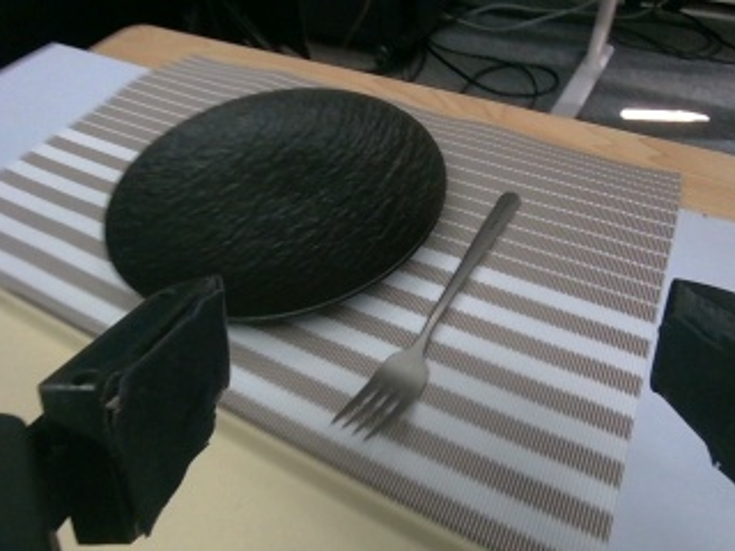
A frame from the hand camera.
[INFO] lens-to-spot at pixel x=106, y=281 distance: 30 cm
[INFO] the spot at pixel x=556, y=79 camera range: 154 cm
[INFO] distance from camera to the spot at pixel x=67, y=132: 41 cm
[INFO] range to the spot at pixel x=5, y=336: 28 cm
[INFO] estimated depth of the spot at pixel x=566, y=439: 22 cm
[INFO] the spot at pixel x=628, y=329 distance to camera: 25 cm
[INFO] lens-to-spot at pixel x=407, y=274 distance: 29 cm
